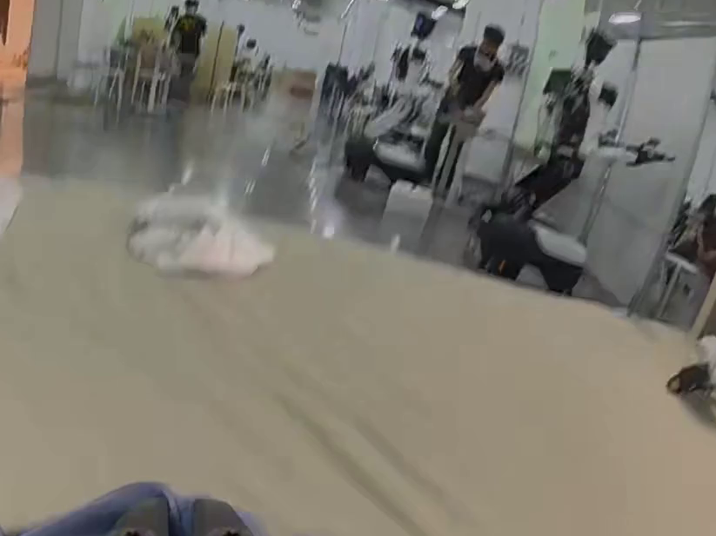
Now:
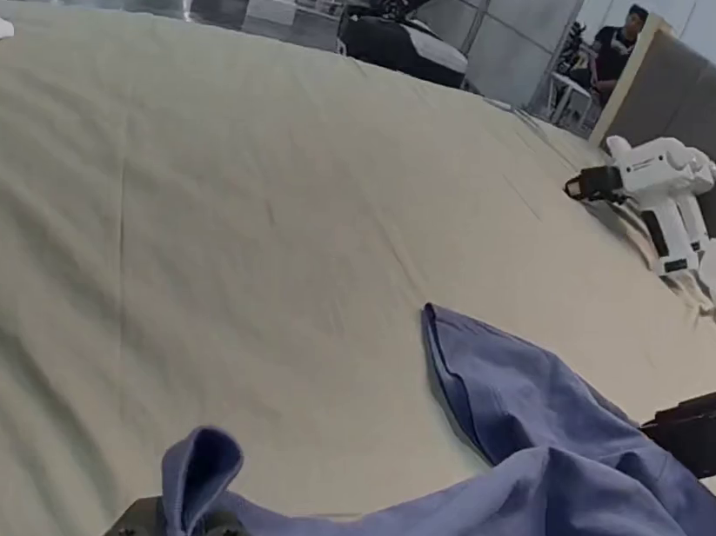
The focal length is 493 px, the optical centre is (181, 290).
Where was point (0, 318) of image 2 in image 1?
[370, 484]
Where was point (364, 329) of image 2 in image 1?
[544, 496]
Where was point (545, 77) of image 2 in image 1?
[657, 260]
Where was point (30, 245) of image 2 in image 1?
[370, 442]
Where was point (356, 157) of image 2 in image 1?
[526, 381]
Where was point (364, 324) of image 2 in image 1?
[543, 493]
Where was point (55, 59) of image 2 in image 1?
[317, 291]
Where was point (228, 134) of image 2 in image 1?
[449, 365]
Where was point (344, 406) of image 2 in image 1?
out of view
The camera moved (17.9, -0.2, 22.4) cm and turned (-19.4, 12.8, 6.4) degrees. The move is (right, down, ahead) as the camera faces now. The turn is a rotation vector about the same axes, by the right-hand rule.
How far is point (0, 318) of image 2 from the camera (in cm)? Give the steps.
Same point in image 1: (370, 484)
Lens distortion: too large to triangulate
Estimated depth ≈ 24.6 cm
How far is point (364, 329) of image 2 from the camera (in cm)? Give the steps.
Same point in image 1: (544, 496)
Lens distortion: too large to triangulate
Estimated depth ≈ 29.4 cm
